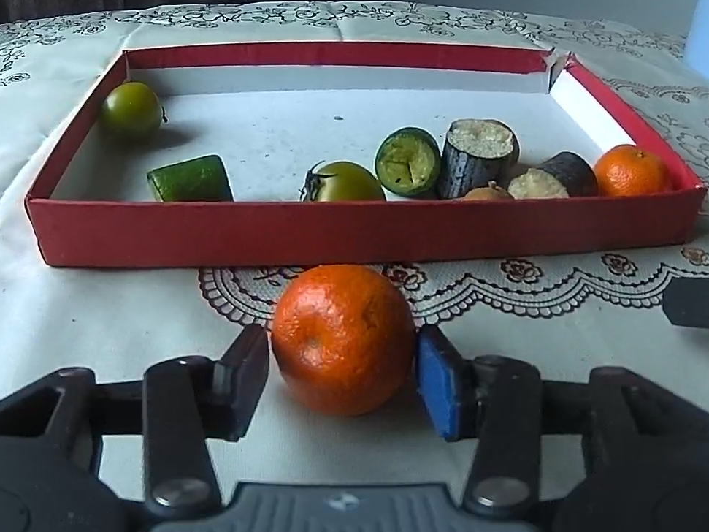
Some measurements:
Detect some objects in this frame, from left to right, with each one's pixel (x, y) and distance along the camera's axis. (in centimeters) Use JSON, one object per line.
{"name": "green tomato", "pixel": [131, 111], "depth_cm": 27.8}
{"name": "green cucumber piece", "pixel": [199, 179], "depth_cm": 21.1}
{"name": "red cardboard box", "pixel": [273, 112], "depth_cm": 33.1}
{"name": "green tomato", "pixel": [334, 181], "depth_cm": 21.3}
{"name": "green cucumber piece", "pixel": [407, 164], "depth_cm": 25.6}
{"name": "dark eggplant piece", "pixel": [477, 153], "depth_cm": 24.5}

